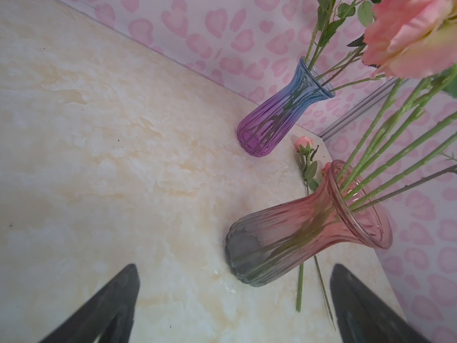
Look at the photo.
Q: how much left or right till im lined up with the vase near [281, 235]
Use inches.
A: right 2.6in
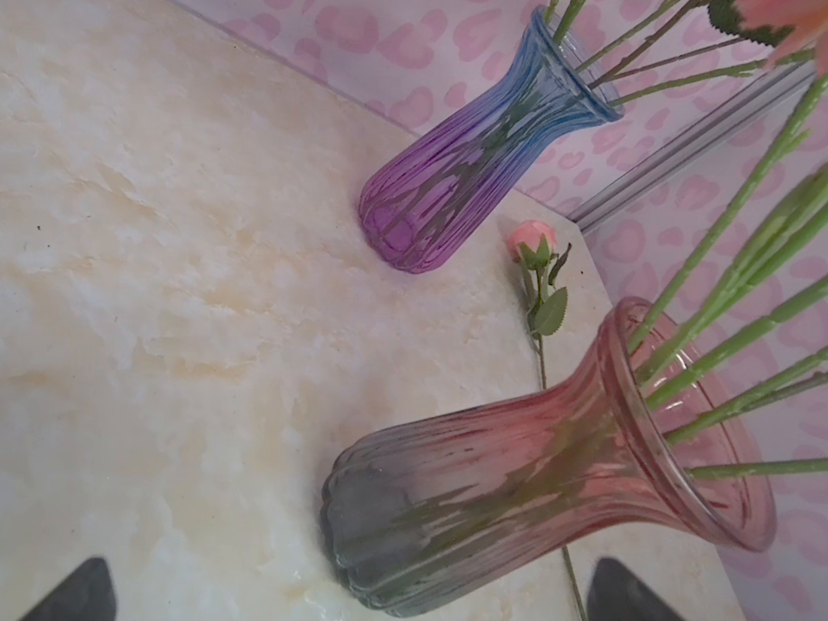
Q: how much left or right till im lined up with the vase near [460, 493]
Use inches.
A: right 2.4in
